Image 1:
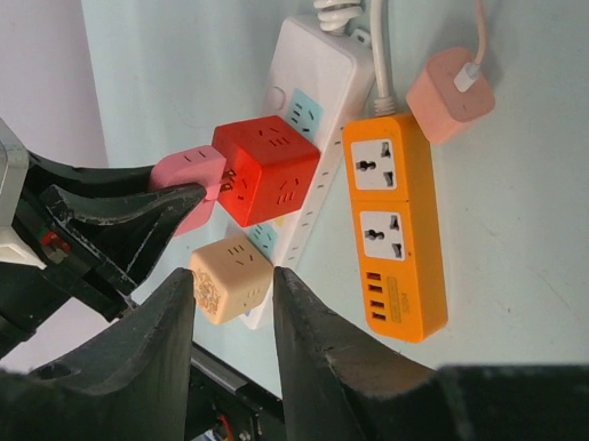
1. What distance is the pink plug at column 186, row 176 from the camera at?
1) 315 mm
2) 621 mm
1
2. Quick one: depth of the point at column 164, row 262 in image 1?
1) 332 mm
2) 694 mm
2
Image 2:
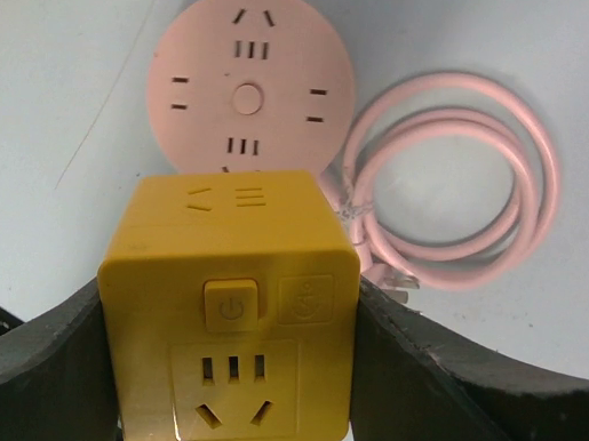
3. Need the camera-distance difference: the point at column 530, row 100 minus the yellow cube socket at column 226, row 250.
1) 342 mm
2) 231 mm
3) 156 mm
3
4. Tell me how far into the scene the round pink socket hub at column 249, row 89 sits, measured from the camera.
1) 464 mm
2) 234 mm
2
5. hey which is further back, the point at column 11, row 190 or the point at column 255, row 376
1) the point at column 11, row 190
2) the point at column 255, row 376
1
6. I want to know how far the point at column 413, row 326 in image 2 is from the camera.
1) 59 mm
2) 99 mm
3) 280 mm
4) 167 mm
2
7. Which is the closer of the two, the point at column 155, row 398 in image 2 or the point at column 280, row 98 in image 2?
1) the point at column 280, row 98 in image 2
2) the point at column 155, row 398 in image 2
2
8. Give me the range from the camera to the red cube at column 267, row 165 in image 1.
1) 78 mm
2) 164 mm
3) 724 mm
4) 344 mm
4
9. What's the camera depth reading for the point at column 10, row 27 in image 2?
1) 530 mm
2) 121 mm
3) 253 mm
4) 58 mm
3
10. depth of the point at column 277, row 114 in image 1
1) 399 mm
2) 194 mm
1
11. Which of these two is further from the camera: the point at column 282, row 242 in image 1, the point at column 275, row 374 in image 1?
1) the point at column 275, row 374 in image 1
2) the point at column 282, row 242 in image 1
1
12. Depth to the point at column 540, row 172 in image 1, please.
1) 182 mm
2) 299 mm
2
